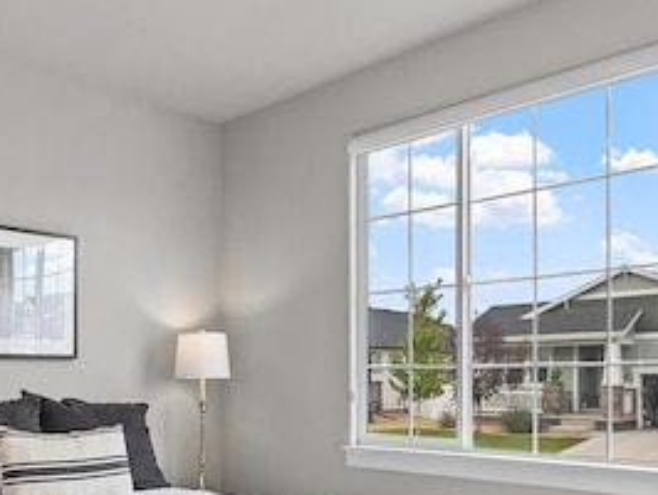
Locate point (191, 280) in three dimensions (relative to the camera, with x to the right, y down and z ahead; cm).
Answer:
(-76, 18, 420)

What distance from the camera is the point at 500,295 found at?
350 centimetres

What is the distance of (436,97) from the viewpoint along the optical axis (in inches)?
146

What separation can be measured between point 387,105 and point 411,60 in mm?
210

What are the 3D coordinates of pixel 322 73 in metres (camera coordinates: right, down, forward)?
(-0.06, -0.83, 3.98)

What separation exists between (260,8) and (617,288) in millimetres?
1753

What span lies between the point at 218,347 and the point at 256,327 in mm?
347

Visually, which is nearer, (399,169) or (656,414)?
(656,414)

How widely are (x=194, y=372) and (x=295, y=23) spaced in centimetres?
167

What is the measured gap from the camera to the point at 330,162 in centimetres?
403

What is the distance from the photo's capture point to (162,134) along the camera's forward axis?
4.17m

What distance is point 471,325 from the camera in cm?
356

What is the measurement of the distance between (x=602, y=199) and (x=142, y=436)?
207 cm

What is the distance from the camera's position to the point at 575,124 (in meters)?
3.42

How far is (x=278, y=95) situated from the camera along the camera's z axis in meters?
4.21

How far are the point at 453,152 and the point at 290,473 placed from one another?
1730mm

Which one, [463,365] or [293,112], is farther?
[293,112]

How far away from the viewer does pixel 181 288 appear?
4135 mm

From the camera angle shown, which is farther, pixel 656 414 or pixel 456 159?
pixel 456 159

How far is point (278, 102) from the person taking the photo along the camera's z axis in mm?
4299

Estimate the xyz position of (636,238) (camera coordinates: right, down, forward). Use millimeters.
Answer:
(1096, -1, 3214)
